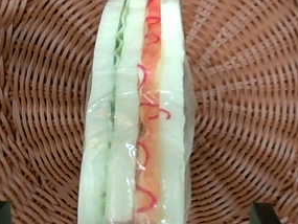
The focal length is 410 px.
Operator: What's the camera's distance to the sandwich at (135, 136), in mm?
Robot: 186
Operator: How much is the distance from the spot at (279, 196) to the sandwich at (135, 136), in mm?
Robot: 154
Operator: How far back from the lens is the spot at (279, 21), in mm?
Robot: 261
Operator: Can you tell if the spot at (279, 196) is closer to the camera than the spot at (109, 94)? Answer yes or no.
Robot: No.
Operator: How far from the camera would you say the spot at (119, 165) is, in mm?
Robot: 182
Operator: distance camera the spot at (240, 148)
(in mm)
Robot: 284
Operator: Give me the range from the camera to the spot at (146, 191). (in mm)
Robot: 180
